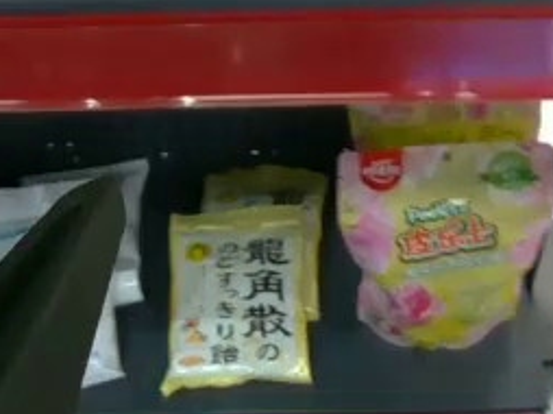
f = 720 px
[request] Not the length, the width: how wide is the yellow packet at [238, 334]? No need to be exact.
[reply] 122mm
